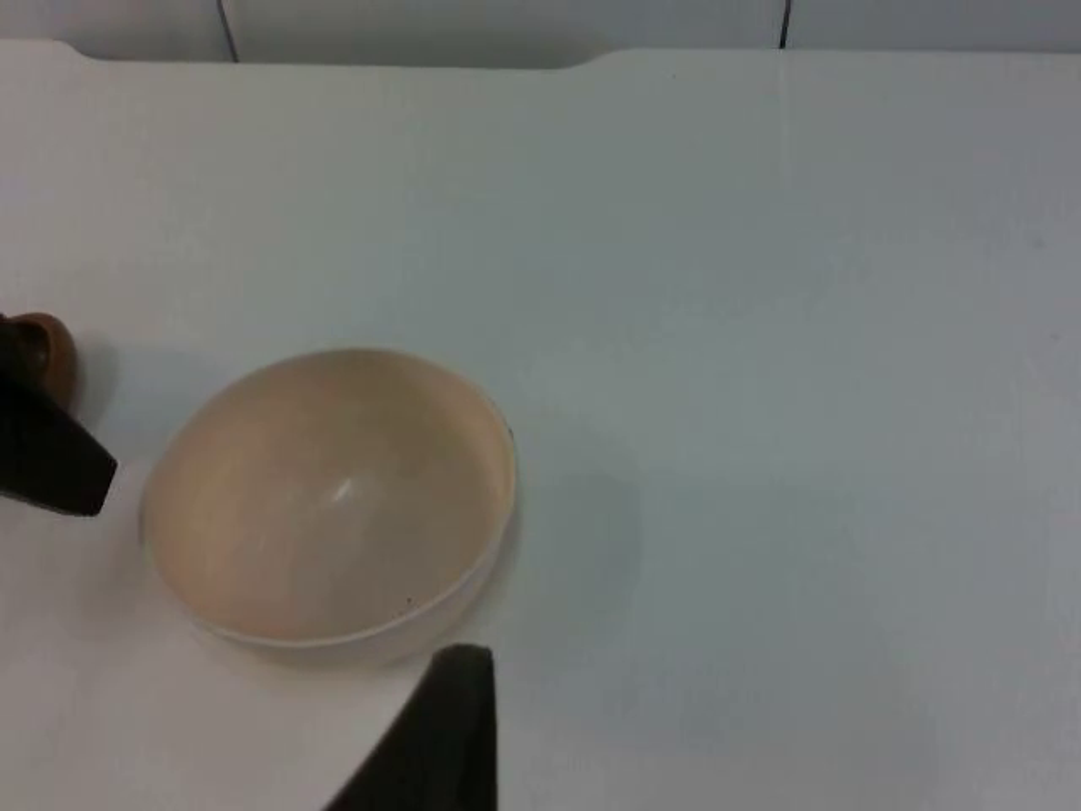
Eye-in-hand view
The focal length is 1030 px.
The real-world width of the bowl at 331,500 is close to 15 centimeters.
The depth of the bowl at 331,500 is 47 centimeters.
